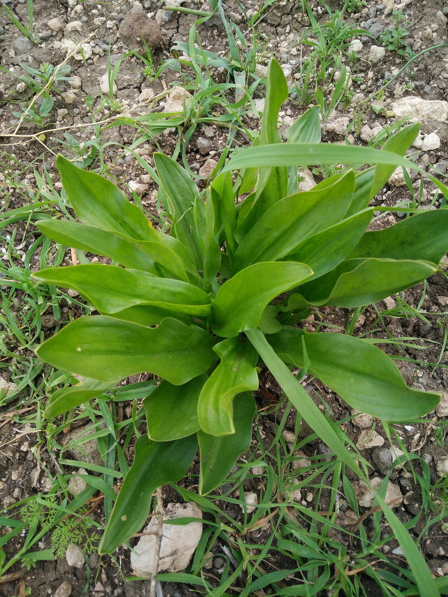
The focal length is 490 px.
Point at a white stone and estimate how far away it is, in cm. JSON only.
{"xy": [169, 542], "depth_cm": 39.4}
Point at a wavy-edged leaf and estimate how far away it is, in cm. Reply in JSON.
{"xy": [129, 349], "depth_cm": 33.3}
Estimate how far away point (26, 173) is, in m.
0.548
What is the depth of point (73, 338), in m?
0.309
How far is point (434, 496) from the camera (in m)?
0.425
